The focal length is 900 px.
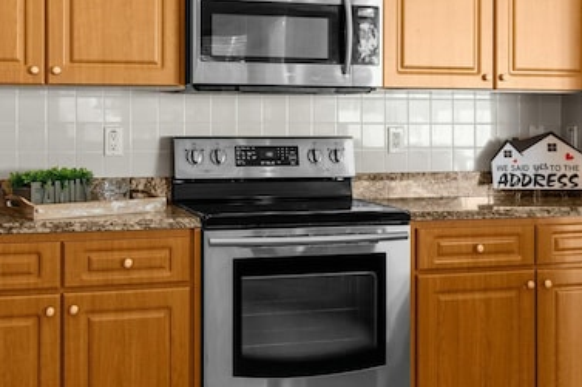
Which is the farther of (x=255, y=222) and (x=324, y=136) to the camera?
(x=324, y=136)

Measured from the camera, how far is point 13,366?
2721 millimetres

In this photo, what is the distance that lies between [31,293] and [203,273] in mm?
533

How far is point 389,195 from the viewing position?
3.73 meters

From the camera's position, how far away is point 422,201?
357cm

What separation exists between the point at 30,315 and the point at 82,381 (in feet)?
0.88

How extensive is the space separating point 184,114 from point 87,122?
38cm

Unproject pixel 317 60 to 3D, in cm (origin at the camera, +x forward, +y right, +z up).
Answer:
(324, 10, 48)

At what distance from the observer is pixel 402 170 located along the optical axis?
3.78 meters

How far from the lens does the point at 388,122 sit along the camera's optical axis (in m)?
3.75

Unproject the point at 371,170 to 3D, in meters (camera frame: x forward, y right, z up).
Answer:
(3.73, 0.33, 0.10)

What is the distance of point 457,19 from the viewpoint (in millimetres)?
3433

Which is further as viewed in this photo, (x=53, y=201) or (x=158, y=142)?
(x=158, y=142)

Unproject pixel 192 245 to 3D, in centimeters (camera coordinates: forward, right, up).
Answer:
(287, -32, -17)

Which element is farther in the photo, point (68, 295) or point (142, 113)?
point (142, 113)

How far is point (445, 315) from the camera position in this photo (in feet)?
10.4

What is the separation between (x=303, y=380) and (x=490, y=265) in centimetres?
79

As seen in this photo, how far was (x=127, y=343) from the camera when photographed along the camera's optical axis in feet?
9.26

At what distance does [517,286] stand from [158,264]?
130cm

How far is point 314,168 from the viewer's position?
3.56 meters

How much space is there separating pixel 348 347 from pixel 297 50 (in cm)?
106
